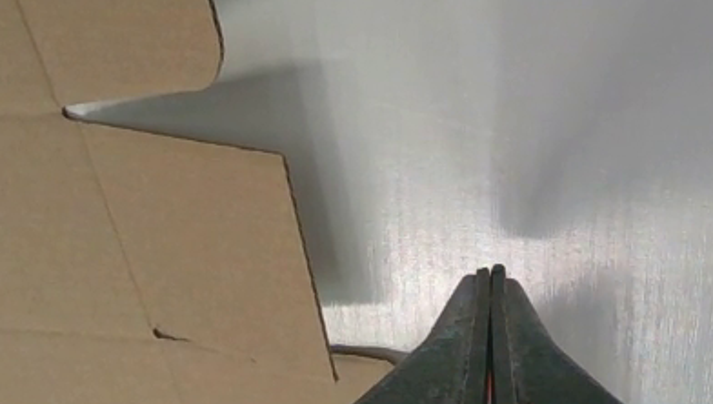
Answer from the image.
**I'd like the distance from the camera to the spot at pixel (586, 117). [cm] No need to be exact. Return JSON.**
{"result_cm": 14}

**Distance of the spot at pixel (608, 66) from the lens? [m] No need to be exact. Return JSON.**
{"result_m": 0.13}

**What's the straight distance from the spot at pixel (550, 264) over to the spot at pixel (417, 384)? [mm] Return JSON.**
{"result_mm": 74}

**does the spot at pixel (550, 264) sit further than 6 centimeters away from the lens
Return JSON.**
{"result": true}

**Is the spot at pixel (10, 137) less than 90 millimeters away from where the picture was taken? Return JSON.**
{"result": false}

